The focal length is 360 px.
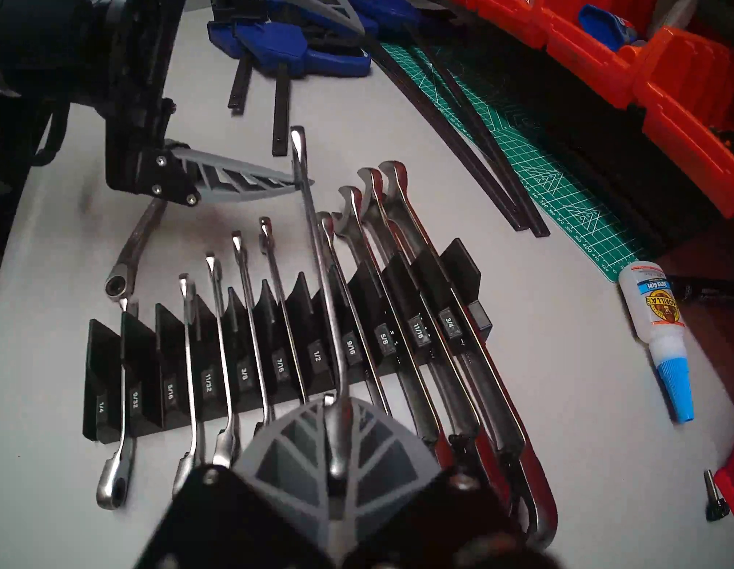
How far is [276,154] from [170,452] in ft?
0.804

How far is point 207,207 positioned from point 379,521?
0.850 ft

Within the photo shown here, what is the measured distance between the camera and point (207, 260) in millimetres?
216

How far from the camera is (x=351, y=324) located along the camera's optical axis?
0.185m

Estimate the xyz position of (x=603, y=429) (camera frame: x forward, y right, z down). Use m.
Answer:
(0.185, 0.135, 0.080)

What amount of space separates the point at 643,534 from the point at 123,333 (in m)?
0.291

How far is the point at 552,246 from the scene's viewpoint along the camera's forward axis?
262 mm

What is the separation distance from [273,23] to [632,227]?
42.8cm

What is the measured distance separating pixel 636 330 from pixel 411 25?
16.88 inches

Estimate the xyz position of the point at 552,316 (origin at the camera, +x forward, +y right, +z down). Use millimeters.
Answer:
(227, 120, 20)

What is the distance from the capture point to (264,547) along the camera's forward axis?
53 millimetres

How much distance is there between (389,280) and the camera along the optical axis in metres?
0.204

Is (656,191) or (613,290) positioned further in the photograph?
(656,191)

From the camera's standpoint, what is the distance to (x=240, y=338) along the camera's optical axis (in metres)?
0.179

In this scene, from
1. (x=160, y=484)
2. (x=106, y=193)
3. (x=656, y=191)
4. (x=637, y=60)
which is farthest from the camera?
(x=656, y=191)

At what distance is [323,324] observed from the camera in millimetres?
184

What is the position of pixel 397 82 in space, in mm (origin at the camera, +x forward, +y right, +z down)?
(390, 35, -225)

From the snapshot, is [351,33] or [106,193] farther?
[351,33]

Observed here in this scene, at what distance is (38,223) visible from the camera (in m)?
0.249

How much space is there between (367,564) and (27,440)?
223mm

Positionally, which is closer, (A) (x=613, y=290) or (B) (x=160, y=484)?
(B) (x=160, y=484)

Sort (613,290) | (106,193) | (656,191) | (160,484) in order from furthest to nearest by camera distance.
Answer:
1. (656,191)
2. (106,193)
3. (613,290)
4. (160,484)

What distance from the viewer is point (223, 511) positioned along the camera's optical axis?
6.0 centimetres
